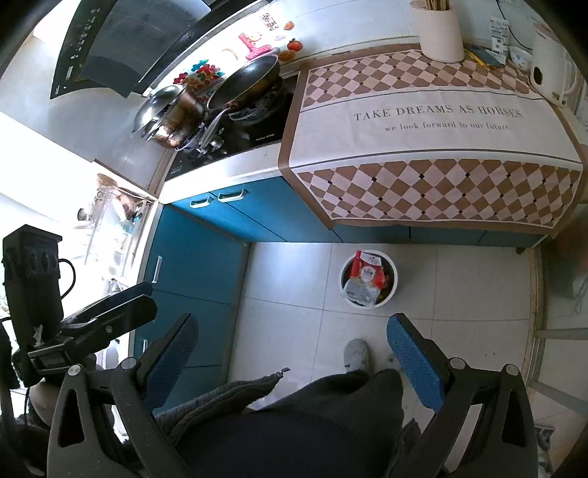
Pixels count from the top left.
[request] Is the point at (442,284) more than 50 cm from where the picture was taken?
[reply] yes
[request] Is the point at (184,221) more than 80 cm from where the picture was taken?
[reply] yes
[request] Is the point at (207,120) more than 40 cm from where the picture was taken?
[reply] yes
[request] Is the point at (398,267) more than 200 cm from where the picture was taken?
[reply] no
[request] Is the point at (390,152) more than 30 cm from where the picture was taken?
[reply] yes
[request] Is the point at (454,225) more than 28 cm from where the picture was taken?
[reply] yes
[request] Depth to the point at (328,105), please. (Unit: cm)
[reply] 55.3
